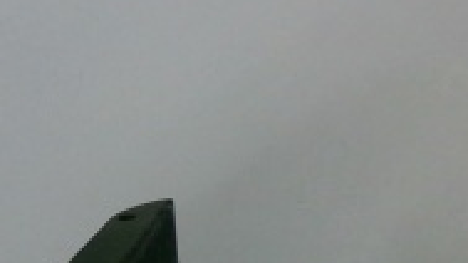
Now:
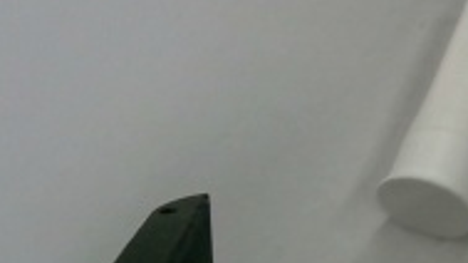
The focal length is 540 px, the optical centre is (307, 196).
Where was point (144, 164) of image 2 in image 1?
[358, 99]
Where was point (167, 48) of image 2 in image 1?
[377, 2]
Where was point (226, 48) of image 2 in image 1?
[433, 8]
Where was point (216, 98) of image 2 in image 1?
[424, 50]
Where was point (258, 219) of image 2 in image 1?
[464, 157]
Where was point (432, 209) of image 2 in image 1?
out of view
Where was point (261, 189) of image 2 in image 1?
[466, 133]
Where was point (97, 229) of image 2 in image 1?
[316, 148]
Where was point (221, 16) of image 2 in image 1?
out of view
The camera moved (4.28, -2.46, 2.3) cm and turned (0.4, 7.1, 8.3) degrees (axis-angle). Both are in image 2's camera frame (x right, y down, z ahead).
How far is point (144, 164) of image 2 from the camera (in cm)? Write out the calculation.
In image 1: (358, 99)
Lens distortion: small
Corrected for the turn = (358, 99) rotated by (-0.4, -7.1, -8.3) degrees = (277, 102)
Disparity in x = 277 − 144 = 133 px
Pixels from centre = 277 − 307 = -30 px
Depth = (focal length × move right − pixels from centre × move ahead) / disparity = (540 × 4.28 − (-30) × 2.3) / 133 = (2311.2 − (-69)) / 133 = 2380.2 / 133 = 17.9 cm
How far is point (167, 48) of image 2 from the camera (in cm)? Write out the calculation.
In image 1: (377, 2)
Lens distortion: small
Corrected for the turn = (377, 2) rotated by (-0.4, -7.1, -8.3) degrees = (282, 4)
Disparity in x = 282 − 167 = 115 px
Pixels from centre = 282 − 307 = -25 px
Depth = (focal length × move right − pixels from centre × move ahead) / disparity = (540 × 4.28 − (-25) × 2.3) / 115 = (2311.2 − (-57.5)) / 115 = 2368.7 / 115 = 20.6 cm
